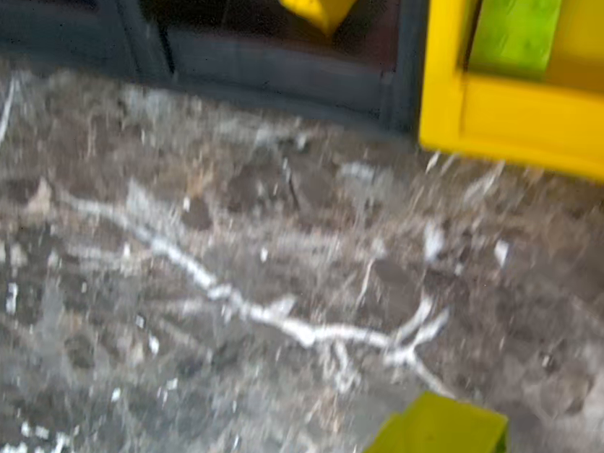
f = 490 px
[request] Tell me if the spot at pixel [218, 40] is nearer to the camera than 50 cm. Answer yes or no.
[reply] yes
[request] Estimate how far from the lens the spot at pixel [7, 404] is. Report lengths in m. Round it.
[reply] 0.27 m or so.
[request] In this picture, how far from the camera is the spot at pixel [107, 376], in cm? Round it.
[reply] It's 25 cm away.
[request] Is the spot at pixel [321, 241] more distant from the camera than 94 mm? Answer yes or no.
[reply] yes
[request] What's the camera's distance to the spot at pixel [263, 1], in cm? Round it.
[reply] I'd say 25 cm.
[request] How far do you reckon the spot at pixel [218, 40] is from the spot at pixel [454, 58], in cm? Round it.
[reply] ~9 cm
